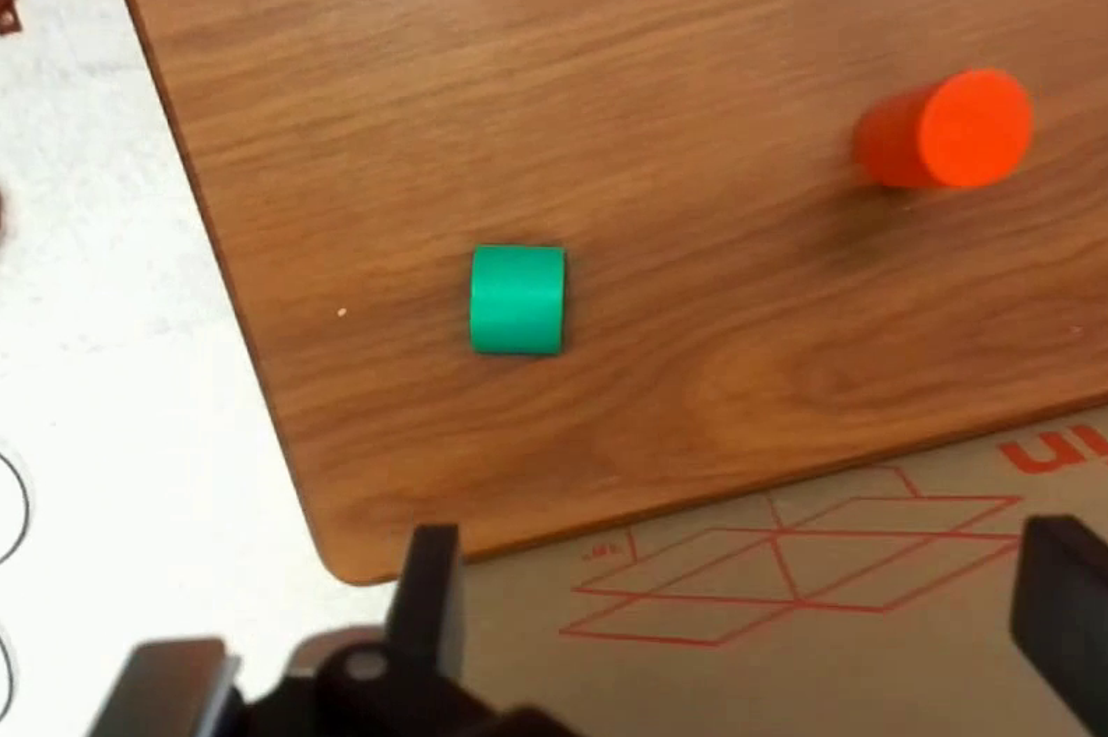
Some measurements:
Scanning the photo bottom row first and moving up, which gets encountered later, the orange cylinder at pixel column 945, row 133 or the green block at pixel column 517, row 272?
the orange cylinder

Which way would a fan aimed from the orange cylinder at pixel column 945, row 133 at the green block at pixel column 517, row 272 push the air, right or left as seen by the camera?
left

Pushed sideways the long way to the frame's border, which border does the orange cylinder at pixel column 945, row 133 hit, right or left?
left

